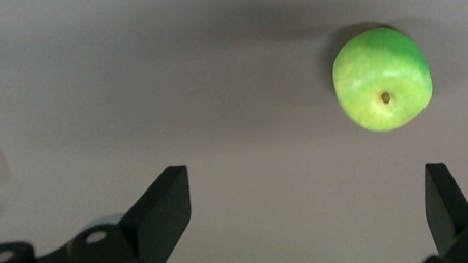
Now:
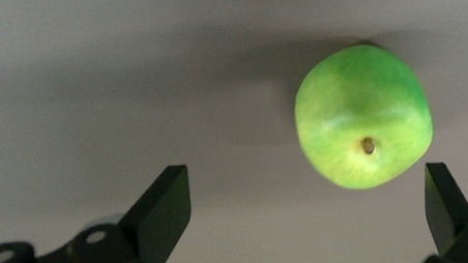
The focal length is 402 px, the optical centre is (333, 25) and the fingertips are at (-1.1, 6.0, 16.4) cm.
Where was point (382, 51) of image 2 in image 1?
[396, 31]
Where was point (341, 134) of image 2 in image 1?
[367, 87]
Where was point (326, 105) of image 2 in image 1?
[357, 67]
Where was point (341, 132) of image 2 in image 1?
[367, 86]
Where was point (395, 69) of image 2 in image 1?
[405, 43]
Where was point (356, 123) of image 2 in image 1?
[378, 80]
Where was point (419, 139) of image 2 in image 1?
[422, 93]
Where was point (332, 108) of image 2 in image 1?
[361, 69]
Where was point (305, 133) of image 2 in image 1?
[341, 88]
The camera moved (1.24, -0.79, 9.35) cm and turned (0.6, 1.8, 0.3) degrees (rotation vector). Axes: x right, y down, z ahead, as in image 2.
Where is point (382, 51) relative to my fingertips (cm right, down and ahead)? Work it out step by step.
Match in image 1: (396, 31)
Lens distortion: small
Corrected for the turn = (396, 31) rotated by (-0.6, -1.8, -0.3) degrees = (383, 35)
Shift in y = 35 - 51 = -16 px
Pixels from centre = 35 - 25 = 10 px
Depth = (focal length * move down - pixels from centre * move ahead) / shift = (402 * (-0.79) - 10 * 9.35) / (-16) = (-317.58 - 93.5) / (-16) = -411.08 / (-16) = 25.7 cm
Right of the camera = (x - centre x) * depth / focal length = (382 - 333) * 25.7 / 402 = 3.1 cm
Down from the camera = (y - centre y) * depth / focal length = (51 - 25) * 25.7 / 402 = 1.7 cm
Offset = (right, down, depth) - fingertips = (3.1, 1.7, 25.7) - (-1.1, 6.0, 16.4) = (4.2, -4.3, 9.3) cm
Would the fingertips close on that exact spot? no
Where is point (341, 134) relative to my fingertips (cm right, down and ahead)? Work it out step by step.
Match in image 1: (367, 87)
Lens distortion: small
Corrected for the turn = (367, 87) rotated by (-0.6, -1.8, -0.3) degrees = (355, 91)
Shift in y = 91 - 134 = -43 px
Pixels from centre = 91 - 25 = 66 px
Depth = (focal length * move down - pixels from centre * move ahead) / shift = (402 * (-0.79) - 66 * 9.35) / (-43) = (-317.58 - 617.1) / (-43) = -934.68 / (-43) = 21.7 cm
Right of the camera = (x - centre x) * depth / focal length = (341 - 333) * 21.7 / 402 = 0.4 cm
Down from the camera = (y - centre y) * depth / focal length = (134 - 25) * 21.7 / 402 = 5.9 cm
Offset = (right, down, depth) - fingertips = (0.4, 5.9, 21.7) - (-1.1, 6.0, 16.4) = (1.5, -0.1, 5.3) cm
Would the fingertips close on that exact spot? no
